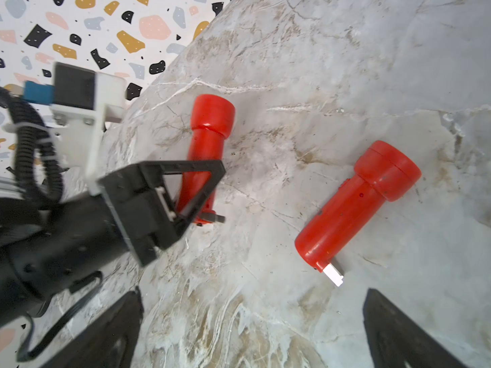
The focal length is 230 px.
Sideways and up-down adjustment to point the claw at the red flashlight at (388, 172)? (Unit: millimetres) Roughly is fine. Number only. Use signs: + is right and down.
107, -8
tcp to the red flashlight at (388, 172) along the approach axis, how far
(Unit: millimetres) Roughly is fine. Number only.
100
